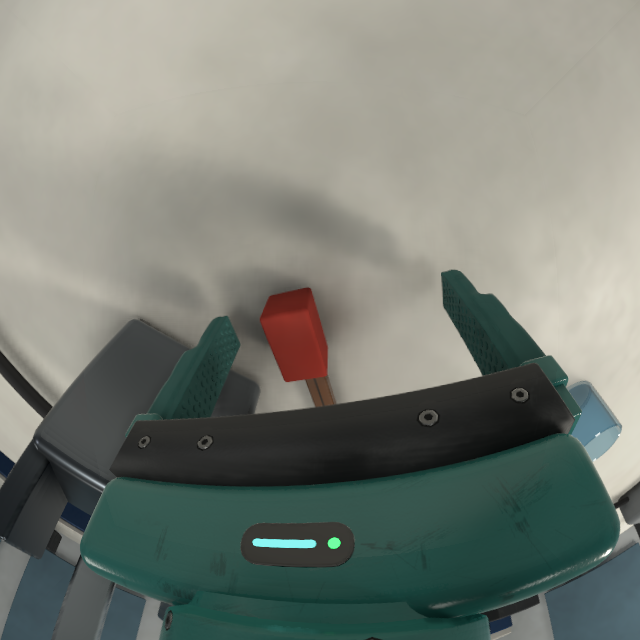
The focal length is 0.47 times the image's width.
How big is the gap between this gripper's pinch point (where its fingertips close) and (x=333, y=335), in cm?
4.2

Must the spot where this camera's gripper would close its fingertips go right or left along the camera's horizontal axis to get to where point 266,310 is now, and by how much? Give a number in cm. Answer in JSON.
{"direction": "left", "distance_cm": 3.5}

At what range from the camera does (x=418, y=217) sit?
0.496 feet

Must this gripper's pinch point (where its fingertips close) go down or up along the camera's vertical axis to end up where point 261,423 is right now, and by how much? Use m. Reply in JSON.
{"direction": "down", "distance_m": 0.029}

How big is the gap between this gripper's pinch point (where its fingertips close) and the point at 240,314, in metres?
0.07

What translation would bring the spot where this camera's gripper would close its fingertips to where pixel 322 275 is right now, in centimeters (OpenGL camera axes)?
(-0.6, 2.0, -1.9)

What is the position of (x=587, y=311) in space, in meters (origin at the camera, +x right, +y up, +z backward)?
(0.209, 0.007, -0.173)

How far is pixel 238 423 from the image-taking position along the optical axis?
0.223ft

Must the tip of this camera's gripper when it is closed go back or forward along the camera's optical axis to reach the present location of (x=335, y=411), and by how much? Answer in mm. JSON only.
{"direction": "back", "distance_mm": 88}

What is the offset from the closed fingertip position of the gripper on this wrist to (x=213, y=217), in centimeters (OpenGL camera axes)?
(-6.6, 5.2, -0.3)

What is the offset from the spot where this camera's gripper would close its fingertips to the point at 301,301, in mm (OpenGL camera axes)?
(-17, 5, -4)

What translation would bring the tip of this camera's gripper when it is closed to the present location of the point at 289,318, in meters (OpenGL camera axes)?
(-0.022, -0.004, 0.002)

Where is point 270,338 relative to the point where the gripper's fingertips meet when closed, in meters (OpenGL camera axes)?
(-0.033, -0.015, -0.005)

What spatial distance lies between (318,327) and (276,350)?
27 millimetres

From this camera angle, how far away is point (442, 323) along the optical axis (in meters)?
0.18

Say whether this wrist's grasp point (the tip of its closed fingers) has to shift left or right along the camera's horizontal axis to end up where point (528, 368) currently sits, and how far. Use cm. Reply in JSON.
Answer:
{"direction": "right", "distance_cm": 4.1}

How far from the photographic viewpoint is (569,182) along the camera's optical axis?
12.9cm

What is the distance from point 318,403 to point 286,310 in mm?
85

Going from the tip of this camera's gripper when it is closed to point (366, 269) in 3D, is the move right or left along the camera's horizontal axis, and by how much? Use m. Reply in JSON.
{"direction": "right", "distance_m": 0.019}
